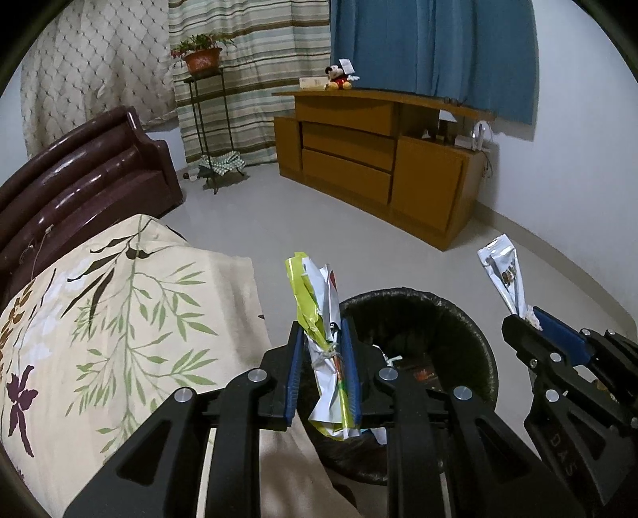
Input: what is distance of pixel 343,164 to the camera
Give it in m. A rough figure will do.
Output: 1.29 m
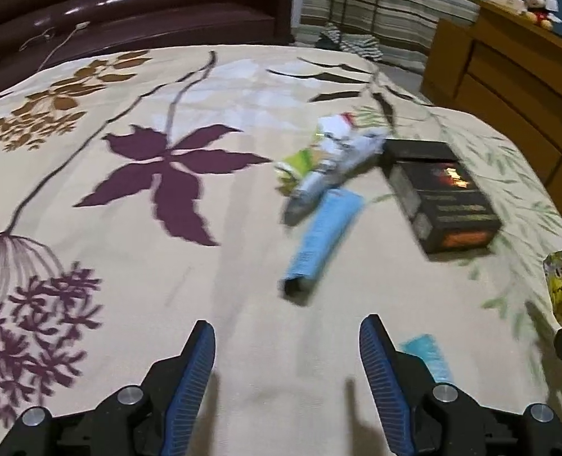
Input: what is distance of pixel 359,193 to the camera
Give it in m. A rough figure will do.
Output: 0.22 m
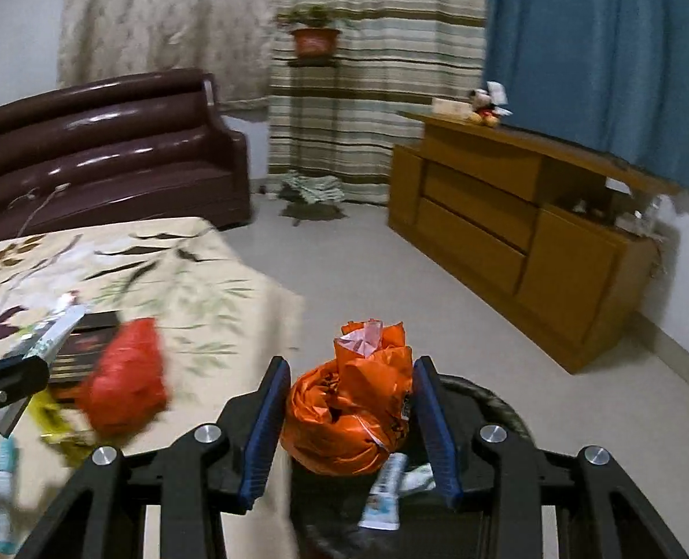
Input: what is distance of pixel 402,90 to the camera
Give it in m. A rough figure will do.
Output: 1.95 m
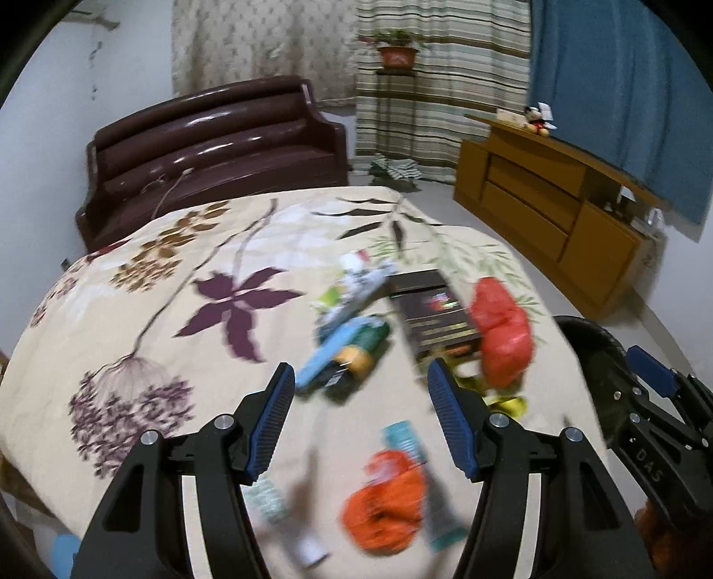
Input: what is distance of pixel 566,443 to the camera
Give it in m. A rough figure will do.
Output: 0.06 m
